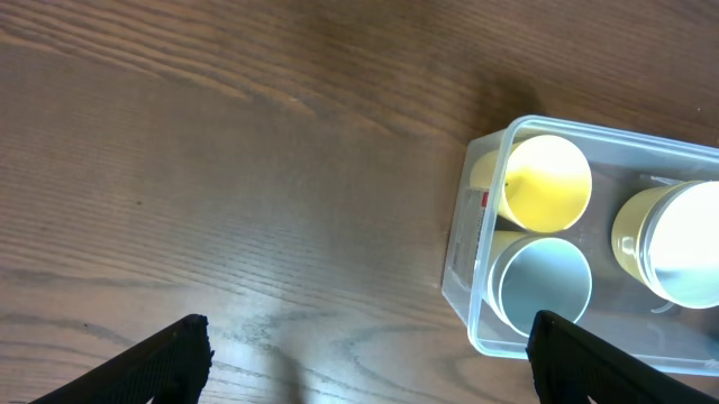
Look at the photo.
Lateral shift needed to align the end effector with the yellow cup at column 547, row 178? It's 16.4 centimeters right.
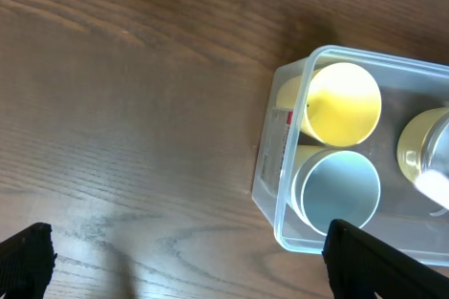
Lateral shift needed to align the end effector with the yellow cup at column 340, row 117? It's 16.3 centimeters right.
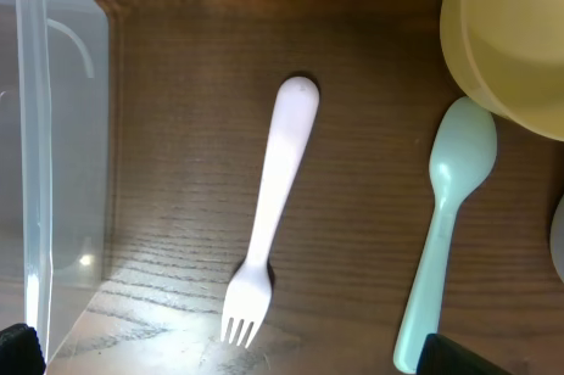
Lateral shift needed to align the end effector with the pale mint-green plastic spoon? It's 12.2 centimeters right.
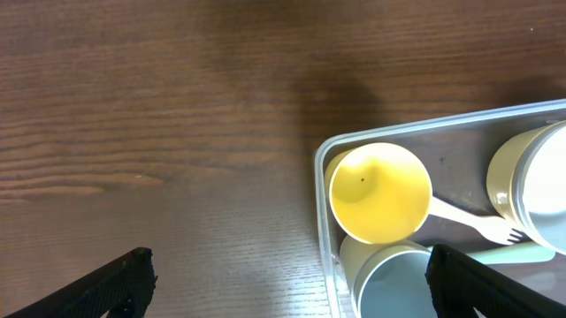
Lateral shift needed to align the end effector with the container at column 455, row 141? It's 18.0 centimeters right.
